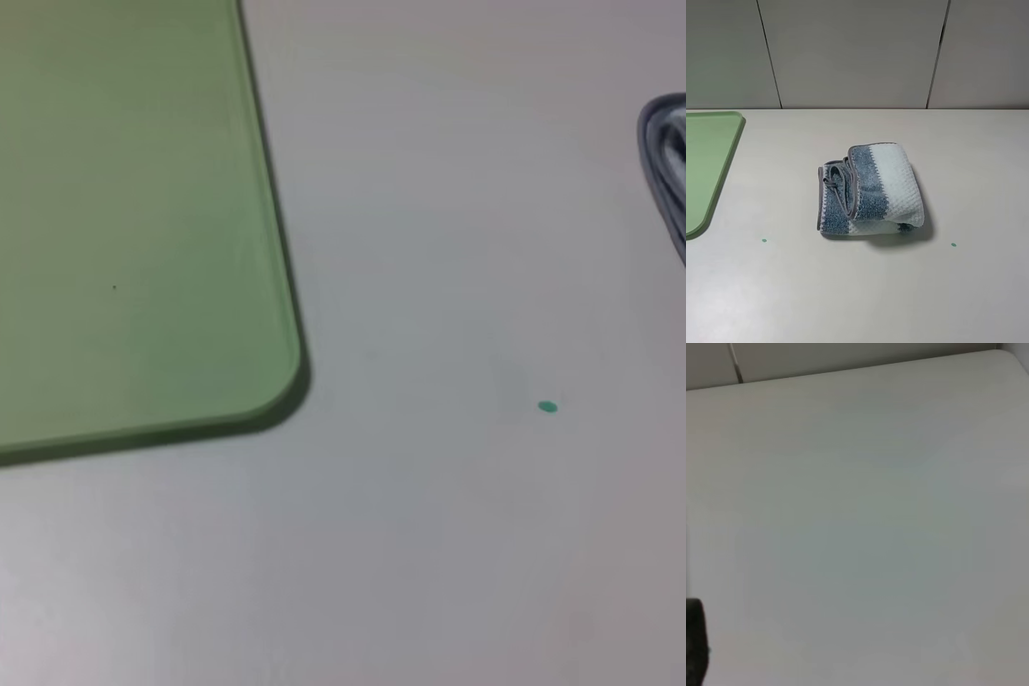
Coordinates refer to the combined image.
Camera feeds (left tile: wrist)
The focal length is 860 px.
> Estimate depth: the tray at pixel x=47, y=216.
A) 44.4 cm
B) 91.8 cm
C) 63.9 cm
A
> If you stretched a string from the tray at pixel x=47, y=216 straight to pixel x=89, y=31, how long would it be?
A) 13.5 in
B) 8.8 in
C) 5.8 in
C
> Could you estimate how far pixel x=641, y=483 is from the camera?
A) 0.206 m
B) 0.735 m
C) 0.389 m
C
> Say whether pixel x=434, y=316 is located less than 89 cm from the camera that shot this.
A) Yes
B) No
A
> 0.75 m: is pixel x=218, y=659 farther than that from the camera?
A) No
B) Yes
A
